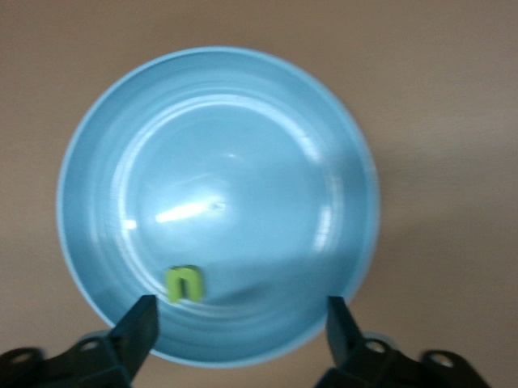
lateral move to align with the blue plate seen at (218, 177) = Left 2 centimetres
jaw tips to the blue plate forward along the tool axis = 6 centimetres
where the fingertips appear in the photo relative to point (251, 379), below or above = Above
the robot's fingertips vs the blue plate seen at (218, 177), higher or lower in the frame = Lower
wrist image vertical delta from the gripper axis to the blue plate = Up 7 centimetres
